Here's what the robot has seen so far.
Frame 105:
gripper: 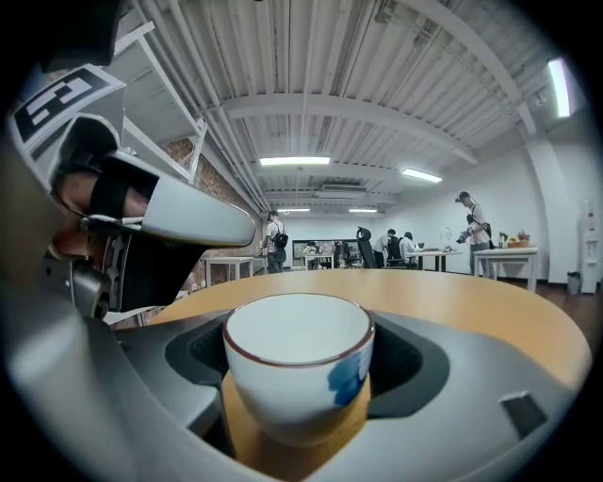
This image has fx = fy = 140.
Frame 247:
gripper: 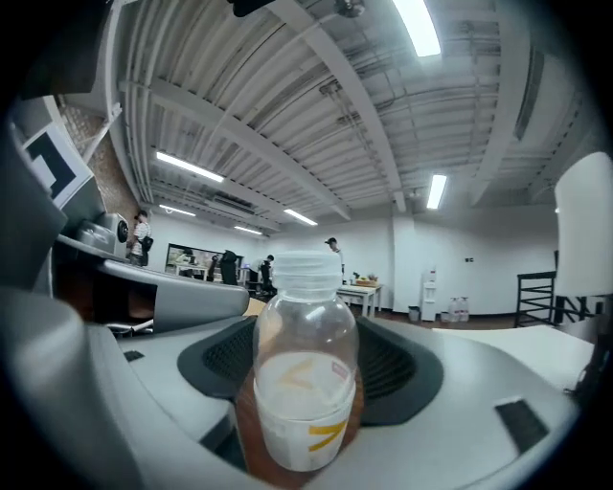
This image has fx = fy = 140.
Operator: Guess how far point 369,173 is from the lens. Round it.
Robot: roughly 2.6m
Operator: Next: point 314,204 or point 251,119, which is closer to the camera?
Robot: point 251,119
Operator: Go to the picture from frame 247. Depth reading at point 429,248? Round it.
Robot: roughly 2.9m
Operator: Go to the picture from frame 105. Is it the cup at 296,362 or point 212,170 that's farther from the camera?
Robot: point 212,170
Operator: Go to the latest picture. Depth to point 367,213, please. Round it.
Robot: roughly 4.0m
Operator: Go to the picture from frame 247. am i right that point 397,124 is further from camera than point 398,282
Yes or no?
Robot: no
